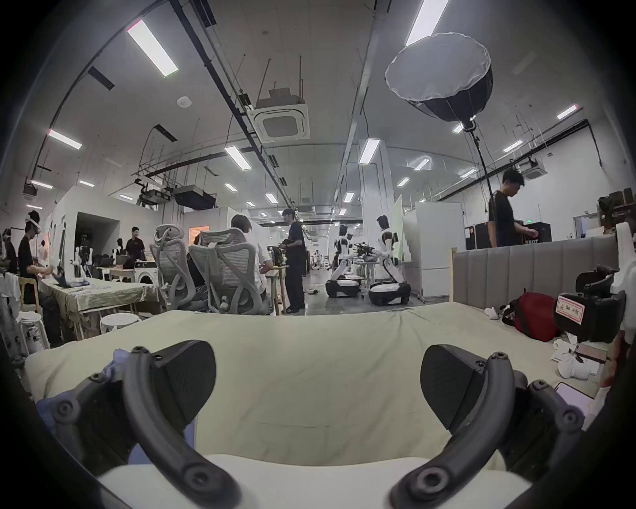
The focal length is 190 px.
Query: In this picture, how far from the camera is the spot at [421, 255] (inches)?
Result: About 116.8 in from the camera.
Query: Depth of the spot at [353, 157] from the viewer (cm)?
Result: It's roughly 647.1 cm from the lens.
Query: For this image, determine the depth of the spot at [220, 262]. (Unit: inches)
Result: Close to 45.3 in.
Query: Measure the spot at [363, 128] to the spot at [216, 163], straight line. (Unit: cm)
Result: Roughly 561.2 cm in a straight line.
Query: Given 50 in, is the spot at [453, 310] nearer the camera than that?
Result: yep
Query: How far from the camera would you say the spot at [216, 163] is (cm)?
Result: Around 619.2 cm.
